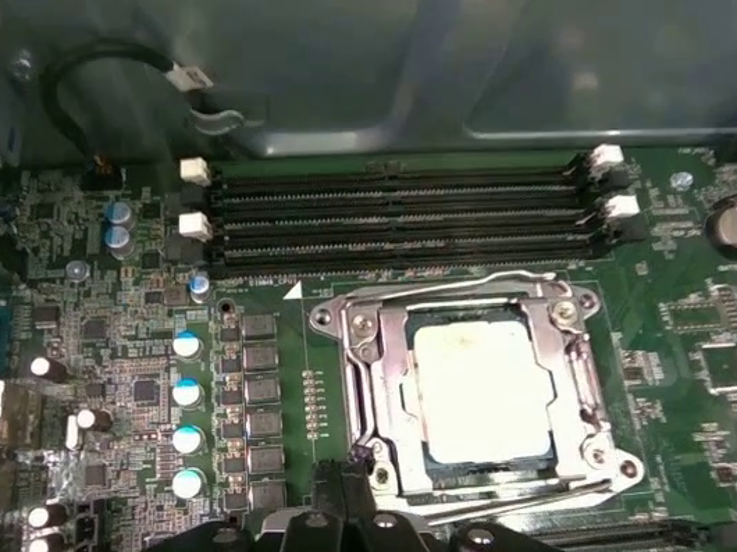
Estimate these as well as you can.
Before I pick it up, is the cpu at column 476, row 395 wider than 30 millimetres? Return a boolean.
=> True
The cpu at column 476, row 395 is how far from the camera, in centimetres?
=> It's 17.6 centimetres away.
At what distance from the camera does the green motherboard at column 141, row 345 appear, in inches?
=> Approximately 7.2 inches.
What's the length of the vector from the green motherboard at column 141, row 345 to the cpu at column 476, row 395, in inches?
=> Around 4.3 inches.
